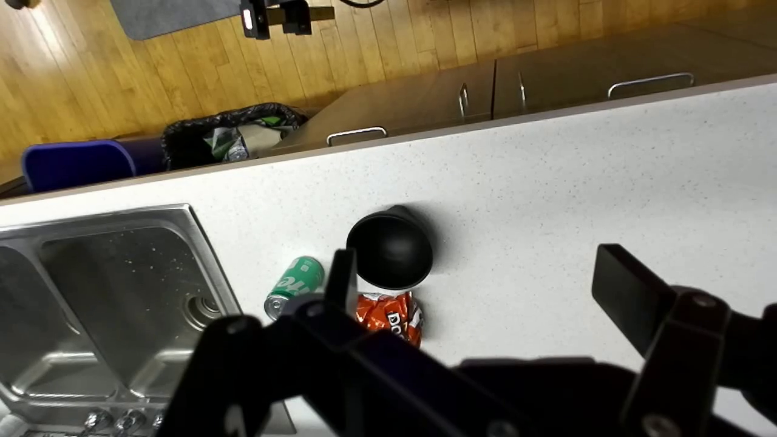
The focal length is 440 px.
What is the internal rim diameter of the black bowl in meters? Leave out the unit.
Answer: 0.109
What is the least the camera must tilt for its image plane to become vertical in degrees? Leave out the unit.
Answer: 59
